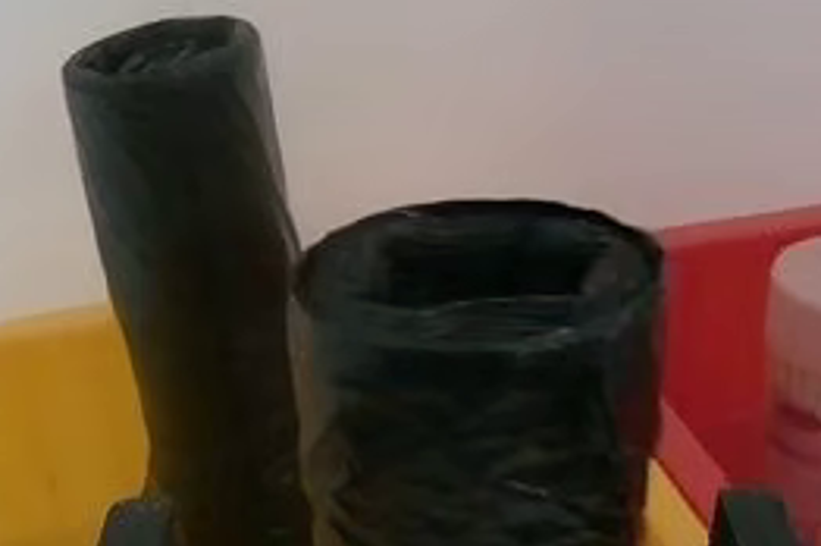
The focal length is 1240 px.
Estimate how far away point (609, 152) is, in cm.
44.1
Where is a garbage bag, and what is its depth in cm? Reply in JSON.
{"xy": [474, 340], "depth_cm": 13.0}
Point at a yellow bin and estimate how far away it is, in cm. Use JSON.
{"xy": [14, 444], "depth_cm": 35.6}
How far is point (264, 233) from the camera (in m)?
0.26
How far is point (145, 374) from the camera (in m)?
0.27
